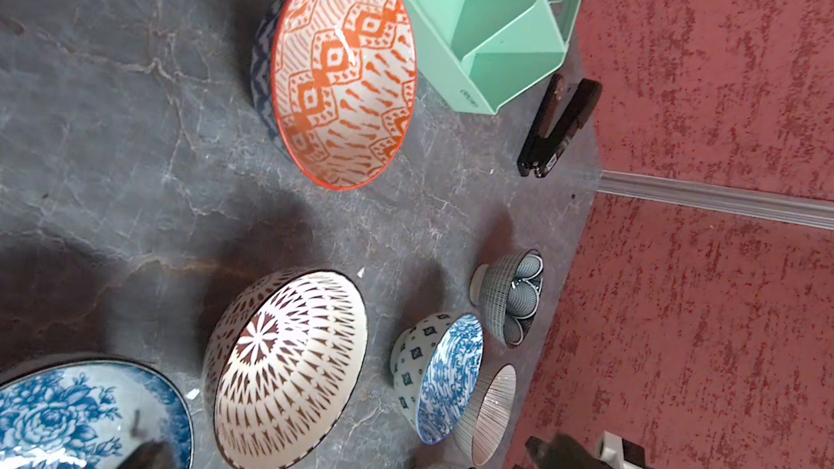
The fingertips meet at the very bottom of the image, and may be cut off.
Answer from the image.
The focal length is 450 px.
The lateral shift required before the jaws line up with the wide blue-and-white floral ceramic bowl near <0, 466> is 0.154 m to the left.
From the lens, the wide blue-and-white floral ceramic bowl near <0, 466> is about 0.193 m away.
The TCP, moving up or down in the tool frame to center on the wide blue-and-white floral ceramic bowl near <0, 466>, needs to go 0.093 m down.
